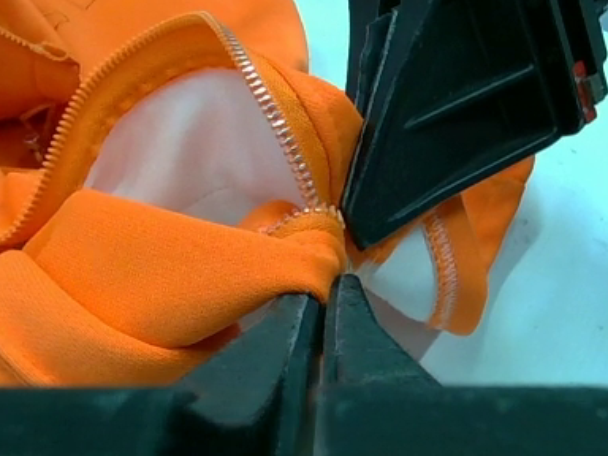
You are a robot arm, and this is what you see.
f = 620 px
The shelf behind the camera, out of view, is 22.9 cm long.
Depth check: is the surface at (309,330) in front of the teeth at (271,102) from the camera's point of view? yes
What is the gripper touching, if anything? Orange zippered fabric
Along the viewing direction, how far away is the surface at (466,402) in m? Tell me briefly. It's about 0.034 metres away.
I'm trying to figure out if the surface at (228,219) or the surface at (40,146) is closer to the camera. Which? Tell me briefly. I'd say the surface at (228,219).
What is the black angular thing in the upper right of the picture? A hard black part, possibly another gripper
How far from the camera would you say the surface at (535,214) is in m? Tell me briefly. Somewhere near 0.389 metres.
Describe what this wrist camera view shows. A bright orange fabric item with zippers and a whitish lining lies bunched up on a pale surface. Dark gripper parts reach in from the bottom edge, and a black angular piece comes in from the upper right. The zipper teeth are clearly visible along the curved opening.
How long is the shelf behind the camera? 22.9 cm
